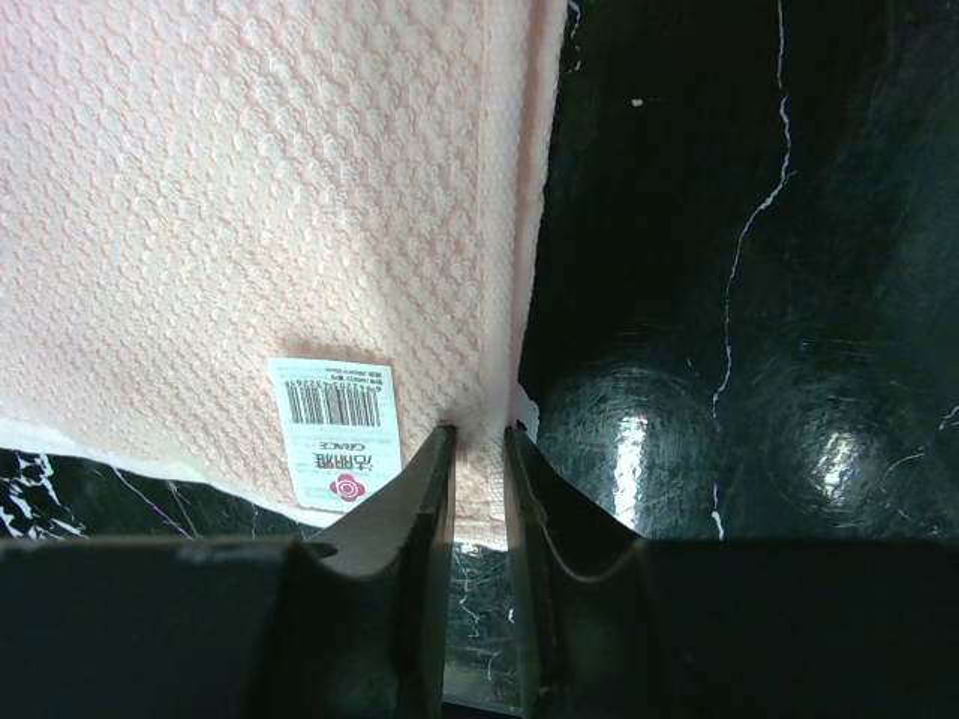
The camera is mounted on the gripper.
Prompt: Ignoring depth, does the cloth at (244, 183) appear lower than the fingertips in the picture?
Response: No.

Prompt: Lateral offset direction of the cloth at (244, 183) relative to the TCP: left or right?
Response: Left.

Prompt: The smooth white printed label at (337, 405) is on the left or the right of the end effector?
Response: Going by the photo, left.

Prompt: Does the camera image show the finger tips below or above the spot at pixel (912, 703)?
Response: The finger tips appear above the spot at pixel (912, 703) in the camera image.

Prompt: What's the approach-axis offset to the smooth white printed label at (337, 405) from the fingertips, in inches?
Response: 0.3 in ahead.

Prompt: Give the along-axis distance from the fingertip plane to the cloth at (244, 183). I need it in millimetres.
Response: About 26 mm along the axis.

